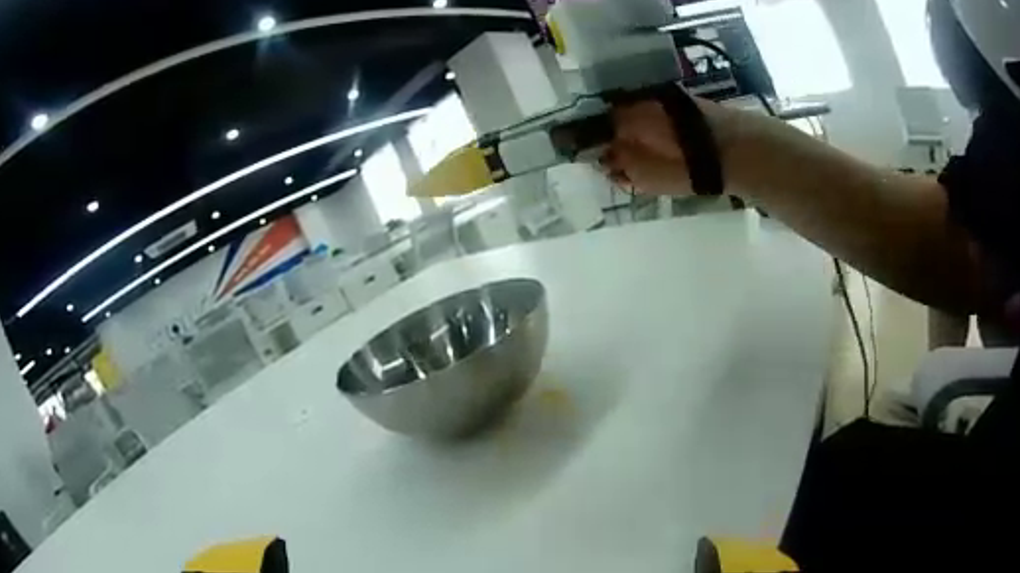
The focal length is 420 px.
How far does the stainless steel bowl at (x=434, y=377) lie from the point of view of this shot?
11.1 in

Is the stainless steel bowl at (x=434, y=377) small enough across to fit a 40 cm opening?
Yes

